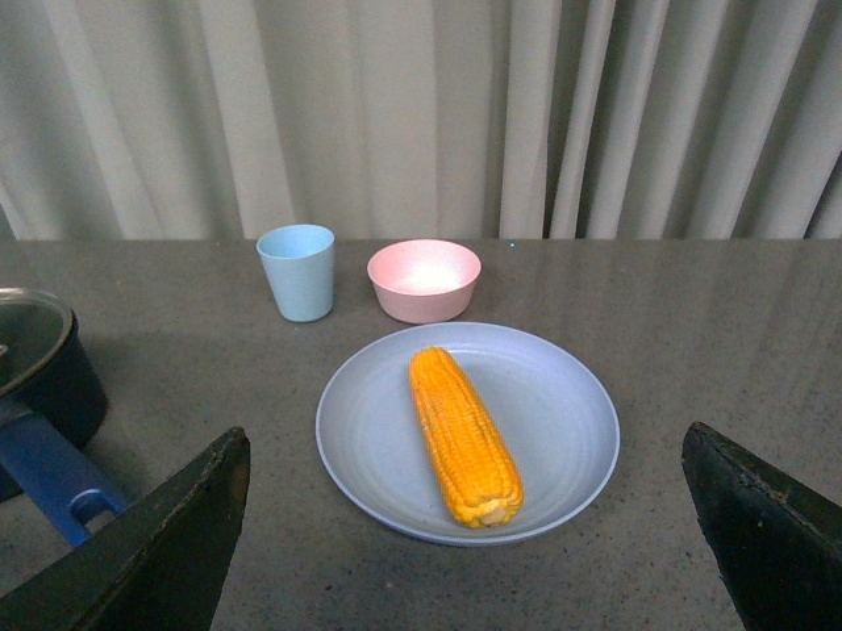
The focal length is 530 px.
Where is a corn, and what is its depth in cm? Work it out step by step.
Location: (471, 460)
Edges: (428, 448), (495, 426)
Size in pixels = √((495 − 428)² + (448 − 426)²) = 71 px
Actual size ≈ 5.0 cm
Depth = focal length × actual size ÷ size in pixels = 530 × 5.0 ÷ 71 = 37.3 cm
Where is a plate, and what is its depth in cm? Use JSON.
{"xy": [550, 408], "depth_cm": 43.2}
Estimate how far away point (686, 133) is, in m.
0.639
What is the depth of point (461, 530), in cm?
33.9
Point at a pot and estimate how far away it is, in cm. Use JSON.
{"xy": [54, 404], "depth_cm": 37.4}
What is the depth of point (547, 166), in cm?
67.6
